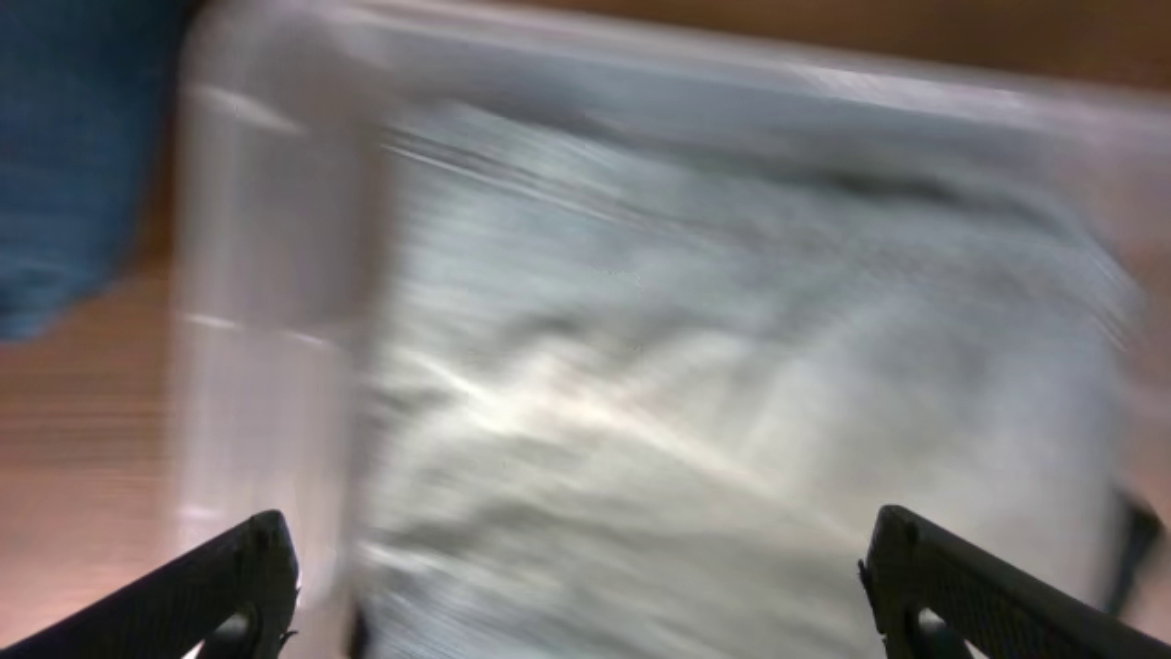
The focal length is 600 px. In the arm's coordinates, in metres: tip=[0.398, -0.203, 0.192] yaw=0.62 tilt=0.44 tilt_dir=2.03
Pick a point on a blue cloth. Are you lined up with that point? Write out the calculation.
Blue cloth: pixel (86, 48)
Where the gripper would land: (556, 398)
Offset right in the image ≈ -0.178 m
Offset up in the image ≈ 0.134 m
Image right, in the arm's axes = (cos(yaw), sin(yaw)) = (cos(0.62), sin(0.62)) = (0.814, 0.581)
Image up, in the arm's axes = (-sin(yaw), cos(yaw)) = (-0.581, 0.814)
Move = offset right × image right + offset up × image up = -0.178 × (0.814, 0.581) + 0.134 × (-0.581, 0.814) = (-0.223, 0.006) m
Target = tip + move = (0.398, -0.203) + (-0.223, 0.006) = (0.175, -0.197) m
Length of the move = √((-0.223)² + 0.006²) = 0.223 m
Lined up (within 0.02 m)? 0.223 ≥ 0.02, so no
